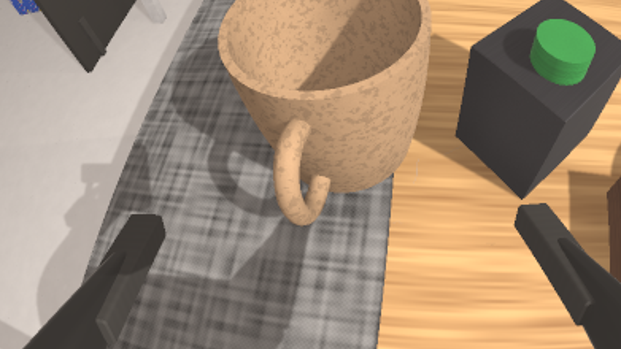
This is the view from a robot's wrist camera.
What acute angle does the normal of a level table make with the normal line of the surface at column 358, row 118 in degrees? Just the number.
89
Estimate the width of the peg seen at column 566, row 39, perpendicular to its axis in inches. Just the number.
1.1
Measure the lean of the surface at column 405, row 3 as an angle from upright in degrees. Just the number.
1
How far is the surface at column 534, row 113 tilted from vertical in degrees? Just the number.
0
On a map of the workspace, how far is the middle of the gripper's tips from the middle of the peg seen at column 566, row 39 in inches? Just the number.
4.8
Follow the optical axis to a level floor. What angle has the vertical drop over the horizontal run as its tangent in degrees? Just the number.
60
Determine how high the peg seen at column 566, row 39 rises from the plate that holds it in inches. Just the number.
0.5
